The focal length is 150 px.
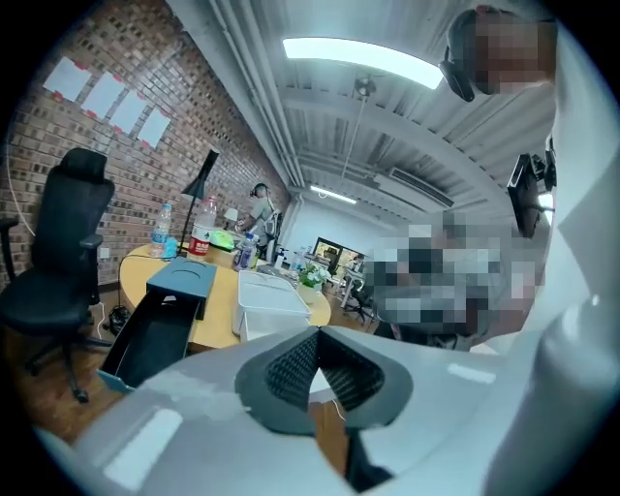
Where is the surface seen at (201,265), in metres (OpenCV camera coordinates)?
(-0.379, 0.056, 0.423)

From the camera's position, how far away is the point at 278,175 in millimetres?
3381

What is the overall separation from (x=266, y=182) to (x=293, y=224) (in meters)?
1.533

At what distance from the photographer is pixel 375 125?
4.640 feet

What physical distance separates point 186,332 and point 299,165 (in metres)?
3.537

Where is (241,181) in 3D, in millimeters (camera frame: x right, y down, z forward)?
(-1204, -1148, 2198)

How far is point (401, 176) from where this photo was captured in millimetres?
2193

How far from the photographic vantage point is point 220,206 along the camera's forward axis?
195.7cm

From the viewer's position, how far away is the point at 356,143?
2158mm

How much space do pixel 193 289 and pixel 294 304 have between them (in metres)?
0.273

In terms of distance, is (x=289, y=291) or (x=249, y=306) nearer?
(x=249, y=306)

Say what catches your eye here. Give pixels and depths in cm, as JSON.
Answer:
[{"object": "round wooden counter", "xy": [221, 302], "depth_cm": 39.3}, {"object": "teal box", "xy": [184, 276], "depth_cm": 31.5}]

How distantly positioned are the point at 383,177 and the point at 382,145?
0.569m

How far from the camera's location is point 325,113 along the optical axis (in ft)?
5.660

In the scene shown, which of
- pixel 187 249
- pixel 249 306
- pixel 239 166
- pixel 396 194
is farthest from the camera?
pixel 396 194

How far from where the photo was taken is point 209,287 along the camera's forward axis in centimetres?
33.5

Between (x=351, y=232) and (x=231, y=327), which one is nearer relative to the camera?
(x=231, y=327)

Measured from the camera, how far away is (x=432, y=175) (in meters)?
2.045
